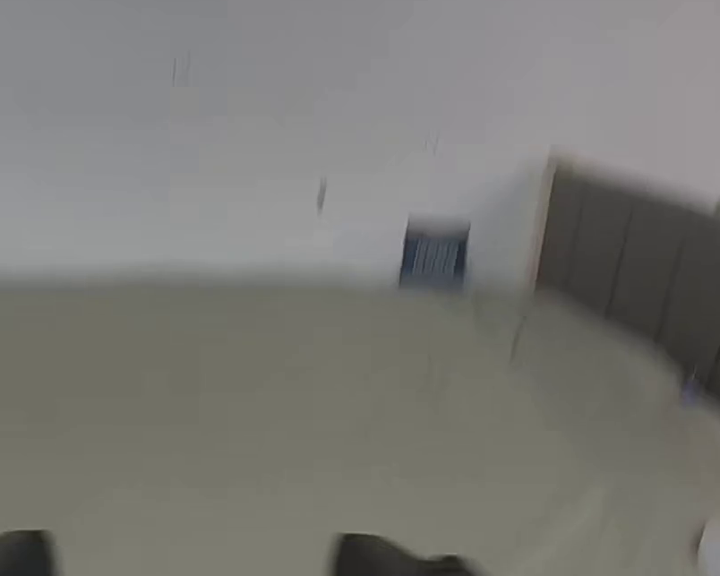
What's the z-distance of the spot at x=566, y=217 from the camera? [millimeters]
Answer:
Approximately 1192 millimeters.
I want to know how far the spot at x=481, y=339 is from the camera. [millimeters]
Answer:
Approximately 1112 millimeters.
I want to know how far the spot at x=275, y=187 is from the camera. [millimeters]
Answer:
Approximately 1183 millimeters.
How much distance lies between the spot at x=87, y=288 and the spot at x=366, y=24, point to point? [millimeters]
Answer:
Approximately 946 millimeters.
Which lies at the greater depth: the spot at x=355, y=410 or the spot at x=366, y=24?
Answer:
The spot at x=366, y=24.
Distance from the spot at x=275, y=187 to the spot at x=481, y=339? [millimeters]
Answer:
Approximately 582 millimeters.
